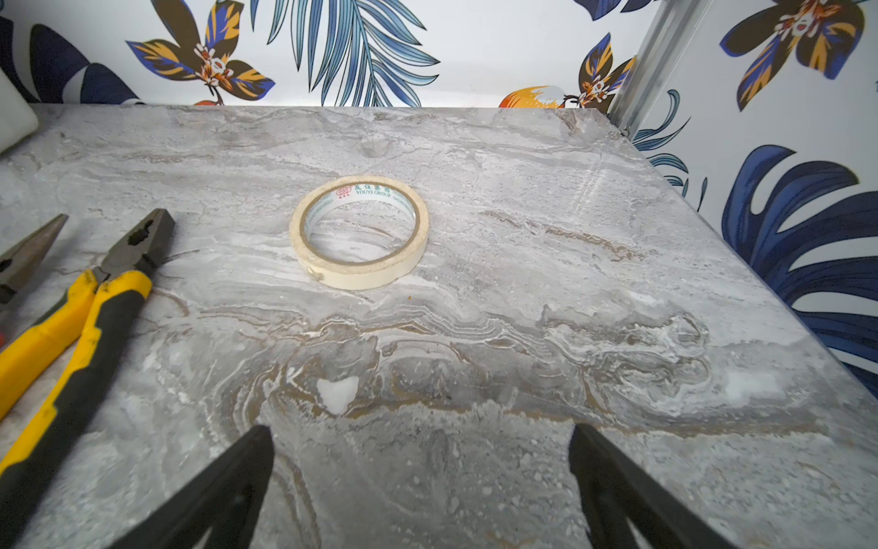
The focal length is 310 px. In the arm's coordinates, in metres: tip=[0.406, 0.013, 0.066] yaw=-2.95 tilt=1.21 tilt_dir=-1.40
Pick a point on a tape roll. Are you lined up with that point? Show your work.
Tape roll: at (345, 275)
Going straight down, the gripper lands at: (418, 483)
Error right in the image ≈ -0.049 m
Error up in the image ≈ 0.099 m
Image right, in the arm's axes = (cos(yaw), sin(yaw)) = (cos(-2.95), sin(-2.95)) = (-0.982, -0.190)
Image up, in the arm's axes = (-sin(yaw), cos(yaw)) = (0.190, -0.982)
Move = error right * image right + error up * image up = -0.049 * (-0.982, -0.190) + 0.099 * (0.190, -0.982) = (0.067, -0.088) m
Goal = tip + move = (0.406, 0.013) + (0.067, -0.088) = (0.473, -0.075) m
Length of the move = sqrt(0.067^2 + (-0.088)^2) = 0.111 m
Lined up (within 0.02 m)? 0.111 >= 0.02, so no
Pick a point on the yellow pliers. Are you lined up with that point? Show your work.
Yellow pliers: at (93, 315)
Going straight down, the gripper lands at: (418, 483)
Error right in the image ≈ -0.176 m
Error up in the image ≈ 0.065 m
Image right, in the arm's axes = (cos(yaw), sin(yaw)) = (cos(-2.95), sin(-2.95)) = (-0.982, -0.190)
Image up, in the arm's axes = (-sin(yaw), cos(yaw)) = (0.190, -0.982)
Move = error right * image right + error up * image up = -0.176 * (-0.982, -0.190) + 0.065 * (0.190, -0.982) = (0.185, -0.030) m
Goal = tip + move = (0.406, 0.013) + (0.185, -0.030) = (0.591, -0.017) m
Length of the move = sqrt(0.185^2 + (-0.030)^2) = 0.187 m
Lined up (within 0.02 m)? 0.187 >= 0.02, so no
